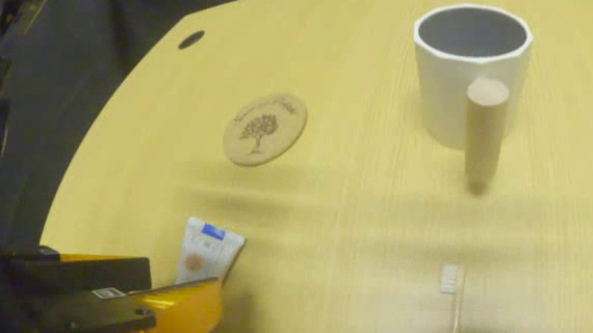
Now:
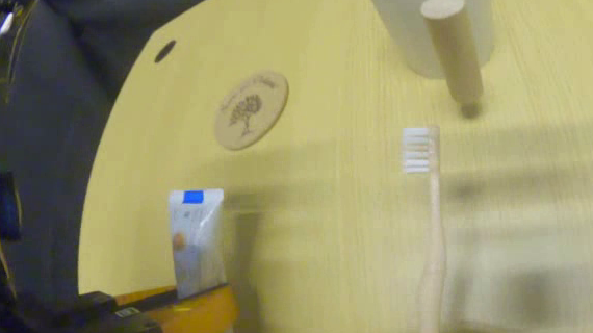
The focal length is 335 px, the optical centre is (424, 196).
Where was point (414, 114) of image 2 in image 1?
[424, 177]
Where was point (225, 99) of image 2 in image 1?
[241, 110]
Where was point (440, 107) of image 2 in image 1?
[449, 176]
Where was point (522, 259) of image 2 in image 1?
[494, 327]
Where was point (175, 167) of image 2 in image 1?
[174, 161]
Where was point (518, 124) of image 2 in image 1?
[517, 203]
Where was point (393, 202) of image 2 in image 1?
[386, 254]
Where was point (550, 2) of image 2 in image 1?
[573, 89]
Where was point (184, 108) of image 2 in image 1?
[197, 106]
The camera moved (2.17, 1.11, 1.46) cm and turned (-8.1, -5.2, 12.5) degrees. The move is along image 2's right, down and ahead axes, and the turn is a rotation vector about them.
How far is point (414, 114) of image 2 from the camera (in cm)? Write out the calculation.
In image 1: (424, 177)
Lens distortion: too large to triangulate
Depth by eye ≈ 23.3 cm
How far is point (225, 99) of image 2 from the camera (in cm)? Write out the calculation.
In image 1: (241, 110)
Lens distortion: too large to triangulate
Depth by eye ≈ 28.7 cm
